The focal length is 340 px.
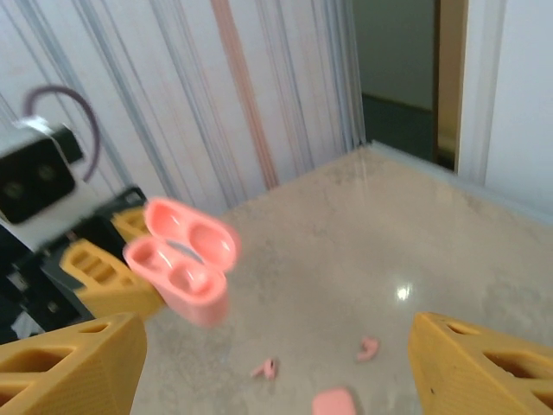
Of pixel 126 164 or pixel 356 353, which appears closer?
pixel 356 353

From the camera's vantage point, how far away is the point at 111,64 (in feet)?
1.943

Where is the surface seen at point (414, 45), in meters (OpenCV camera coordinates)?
(1.014, -1.198, 2.490)

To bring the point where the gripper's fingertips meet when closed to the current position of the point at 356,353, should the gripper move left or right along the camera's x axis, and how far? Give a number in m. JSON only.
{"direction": "right", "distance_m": 0.094}

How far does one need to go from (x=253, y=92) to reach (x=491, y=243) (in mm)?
530

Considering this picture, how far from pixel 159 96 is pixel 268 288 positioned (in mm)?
420

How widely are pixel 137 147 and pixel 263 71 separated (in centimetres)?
30.5

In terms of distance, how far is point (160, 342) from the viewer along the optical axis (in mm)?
492

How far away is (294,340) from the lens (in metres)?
0.442

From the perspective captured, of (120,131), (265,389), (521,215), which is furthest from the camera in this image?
(120,131)

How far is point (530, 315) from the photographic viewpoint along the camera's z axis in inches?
15.43

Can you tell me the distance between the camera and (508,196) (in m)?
0.650

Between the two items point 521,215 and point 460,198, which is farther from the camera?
point 460,198

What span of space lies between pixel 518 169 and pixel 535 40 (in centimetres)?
22.0

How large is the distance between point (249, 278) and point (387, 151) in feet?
1.480

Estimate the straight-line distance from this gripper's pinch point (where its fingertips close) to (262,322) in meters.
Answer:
0.406

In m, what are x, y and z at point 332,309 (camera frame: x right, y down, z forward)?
(0.075, 0.142, 0.467)

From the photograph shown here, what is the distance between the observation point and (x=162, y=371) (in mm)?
452

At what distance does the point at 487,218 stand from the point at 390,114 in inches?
100.18

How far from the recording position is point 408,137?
2472 millimetres

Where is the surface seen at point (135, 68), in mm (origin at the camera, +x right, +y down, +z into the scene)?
(-260, -251, 611)

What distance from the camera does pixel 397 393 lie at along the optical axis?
0.358 m

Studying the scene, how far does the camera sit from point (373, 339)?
1.367 feet

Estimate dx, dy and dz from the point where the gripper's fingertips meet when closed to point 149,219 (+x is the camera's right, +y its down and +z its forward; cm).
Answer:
(-6.6, -2.9, 7.9)

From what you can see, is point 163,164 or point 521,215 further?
point 163,164

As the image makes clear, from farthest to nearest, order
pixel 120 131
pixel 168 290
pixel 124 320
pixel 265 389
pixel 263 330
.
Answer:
pixel 120 131
pixel 263 330
pixel 265 389
pixel 168 290
pixel 124 320

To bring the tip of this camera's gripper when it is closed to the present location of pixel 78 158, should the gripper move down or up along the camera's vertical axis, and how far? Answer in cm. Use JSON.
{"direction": "up", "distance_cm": 6.6}
